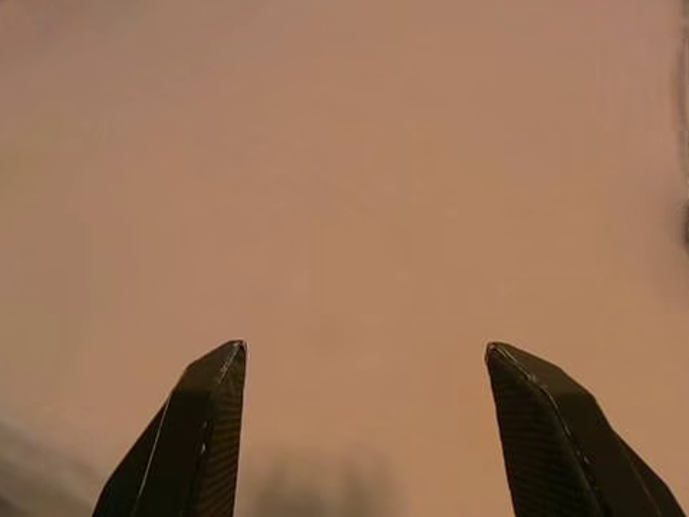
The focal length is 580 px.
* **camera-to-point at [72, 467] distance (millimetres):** 363
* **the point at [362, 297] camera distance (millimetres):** 439
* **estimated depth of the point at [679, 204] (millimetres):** 529
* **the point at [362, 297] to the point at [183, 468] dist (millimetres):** 366
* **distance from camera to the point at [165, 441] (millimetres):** 79
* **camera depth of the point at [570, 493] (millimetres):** 77
